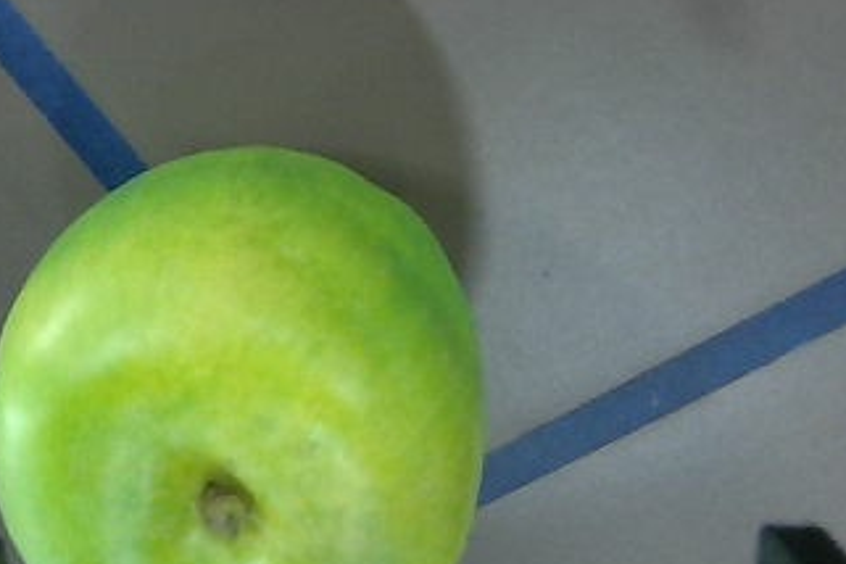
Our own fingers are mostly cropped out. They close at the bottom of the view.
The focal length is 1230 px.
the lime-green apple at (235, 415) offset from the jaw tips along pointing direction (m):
0.009
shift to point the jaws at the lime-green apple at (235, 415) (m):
left: 0.018 and up: 0.016
